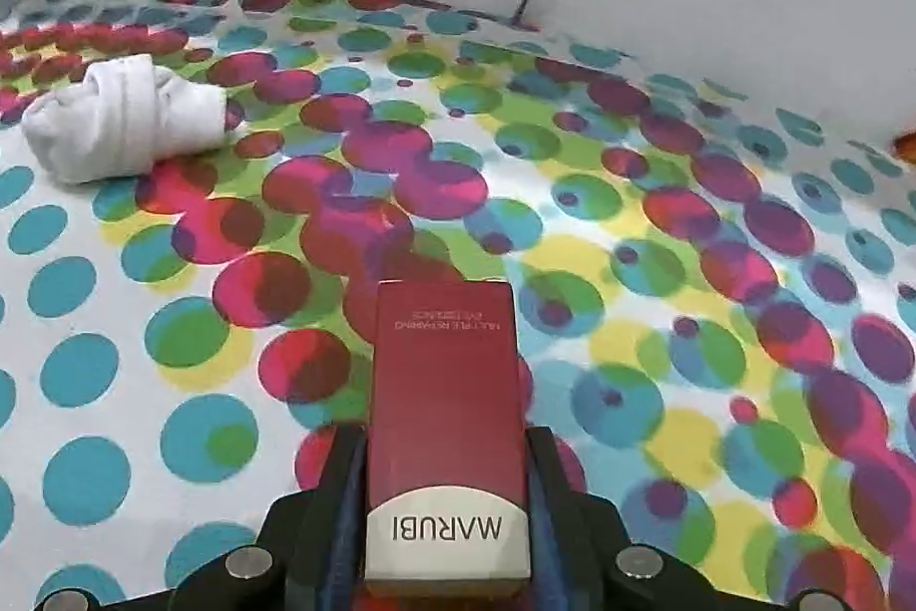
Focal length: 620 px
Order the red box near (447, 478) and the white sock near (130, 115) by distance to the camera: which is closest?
the red box

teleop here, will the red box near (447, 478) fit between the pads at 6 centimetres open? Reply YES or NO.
YES

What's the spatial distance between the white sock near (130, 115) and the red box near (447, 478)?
0.159 metres

